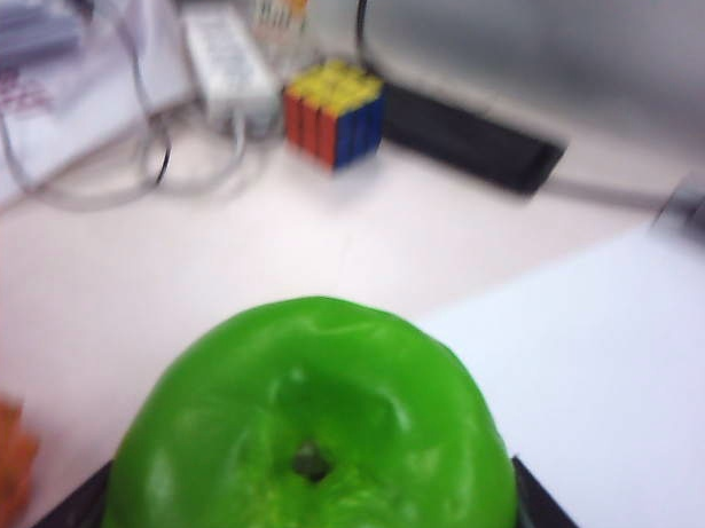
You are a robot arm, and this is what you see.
> Depth to the spot at pixel x=330, y=510, please.
a. 5.1in b. 3.0in
b.
> From where this photo was taken, how far away is the spot at pixel x=415, y=124?
a. 18.7in b. 31.8in c. 53.8in
a.
> Looking at this photo, would you say the spot at pixel x=449, y=512 is nearer to the camera than the spot at pixel x=686, y=155?
a. Yes b. No
a.
> Find the distance between the spot at pixel x=338, y=312 and the camera.
a. 6.7in b. 4.1in
b.
> What's the z-distance of the spot at pixel x=573, y=427 from the camera?
a. 16.3in b. 10.8in c. 7.1in d. 24.6in
b.
> Estimate depth: the spot at pixel x=566, y=107.
a. 19.7in b. 10.7in
a.
> Not the pixel distance, the real one: how far is the spot at pixel x=338, y=312 from the spot at pixel x=449, y=512?
a. 1.7in b. 0.9in
a.
